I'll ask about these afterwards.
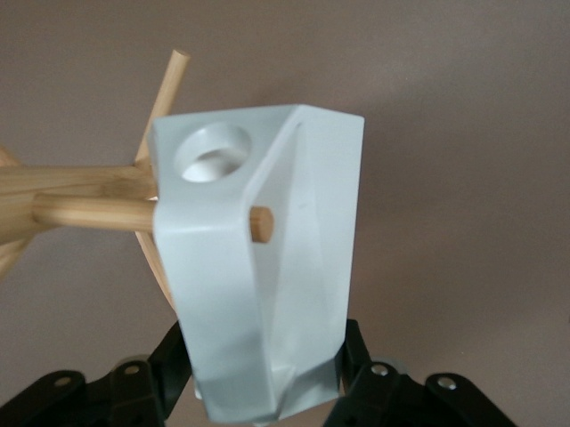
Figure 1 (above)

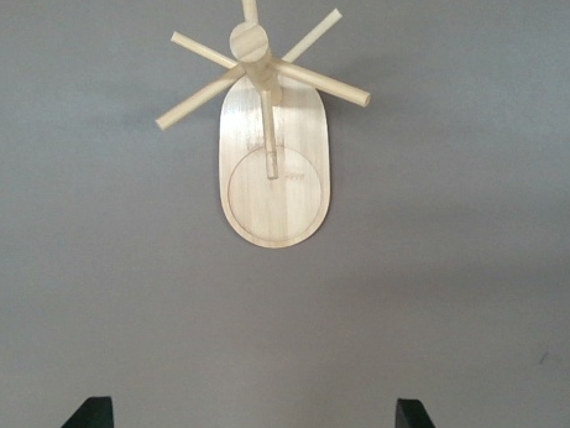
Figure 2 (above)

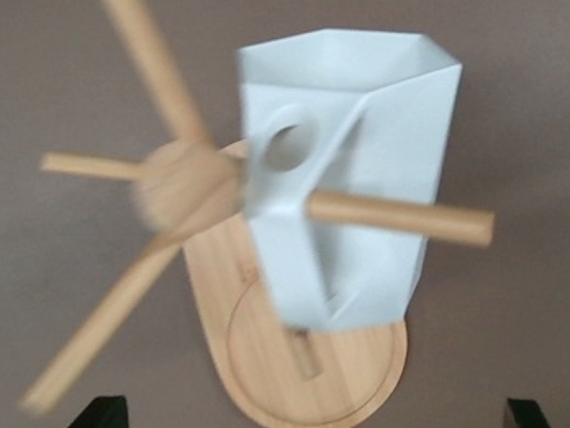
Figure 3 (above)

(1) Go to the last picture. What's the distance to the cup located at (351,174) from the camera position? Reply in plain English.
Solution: The depth is 0.208m.
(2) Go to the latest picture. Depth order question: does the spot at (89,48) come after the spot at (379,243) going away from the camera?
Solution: yes
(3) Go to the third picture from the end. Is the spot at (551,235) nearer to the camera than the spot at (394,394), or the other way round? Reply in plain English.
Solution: It looks like the spot at (394,394) is nearer.
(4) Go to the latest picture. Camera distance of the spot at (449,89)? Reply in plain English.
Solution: The camera is 0.222m from the spot at (449,89).
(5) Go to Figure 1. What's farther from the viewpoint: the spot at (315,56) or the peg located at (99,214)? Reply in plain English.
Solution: The spot at (315,56), it's more distant.
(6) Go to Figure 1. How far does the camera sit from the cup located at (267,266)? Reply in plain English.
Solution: Around 0.099m.
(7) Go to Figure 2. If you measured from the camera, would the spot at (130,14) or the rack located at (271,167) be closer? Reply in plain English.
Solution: the rack located at (271,167)
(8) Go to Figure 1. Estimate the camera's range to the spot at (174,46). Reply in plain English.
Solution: That's 0.339m.
